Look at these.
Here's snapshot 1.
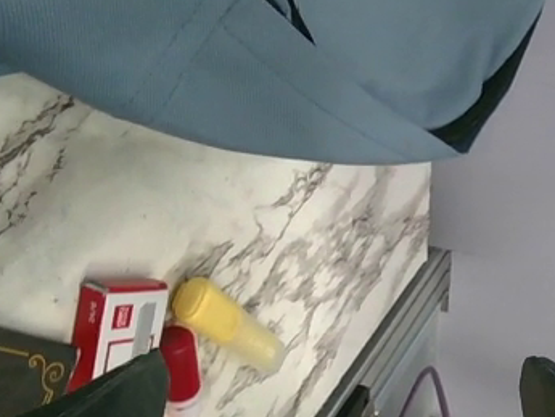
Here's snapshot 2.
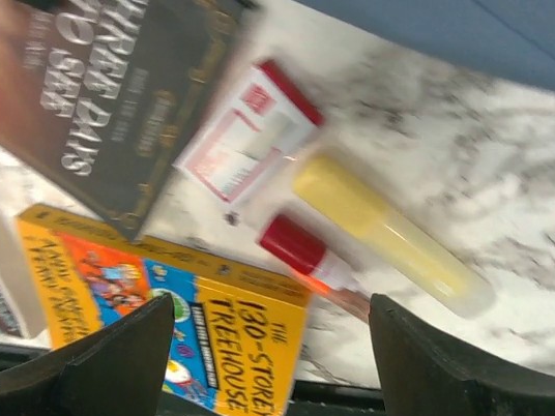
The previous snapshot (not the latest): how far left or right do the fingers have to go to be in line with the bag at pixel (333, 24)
left by 0.9 centimeters

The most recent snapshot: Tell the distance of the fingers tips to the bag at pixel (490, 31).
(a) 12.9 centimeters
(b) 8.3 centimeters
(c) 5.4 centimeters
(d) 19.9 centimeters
a

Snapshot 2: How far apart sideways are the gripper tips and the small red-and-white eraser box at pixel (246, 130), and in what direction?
left by 1.1 centimeters

